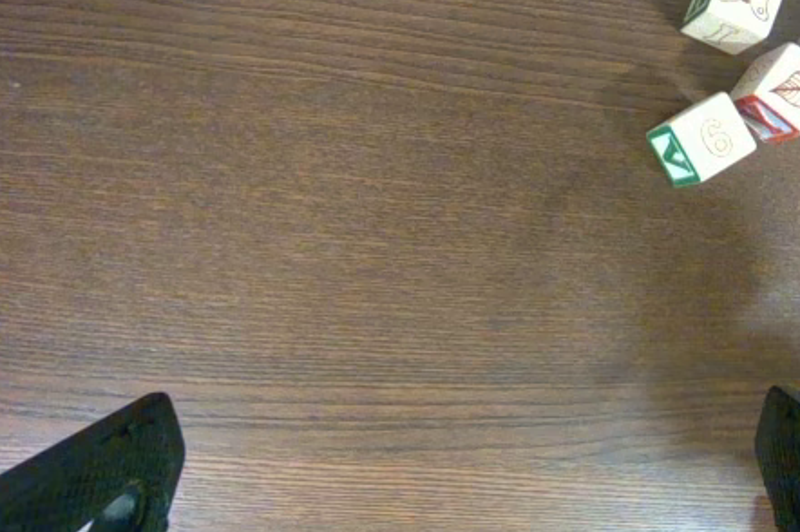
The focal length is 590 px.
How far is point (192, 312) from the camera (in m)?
0.266
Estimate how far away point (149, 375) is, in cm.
26.3
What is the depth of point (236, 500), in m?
0.264
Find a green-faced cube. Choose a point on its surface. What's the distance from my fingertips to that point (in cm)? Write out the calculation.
Where the fingertips would meet: pixel (468, 423), depth ≈ 9.5 cm
Green-faced cube: pixel (703, 140), depth ≈ 25.6 cm
Ahead = object depth - fingertip depth = 25.6 - 9.5 = 16.1 cm
Right of the fingertips ≈ 10.1 cm
Down from the fingertips ≈ -6.7 cm
Distance = sqrt(ahead^2 + right^2 + down^2) = sqrt(16.1^2 + 10.1^2 + (-6.7)^2) = 20.2 cm
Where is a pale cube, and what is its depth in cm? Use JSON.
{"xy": [732, 13], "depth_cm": 25.9}
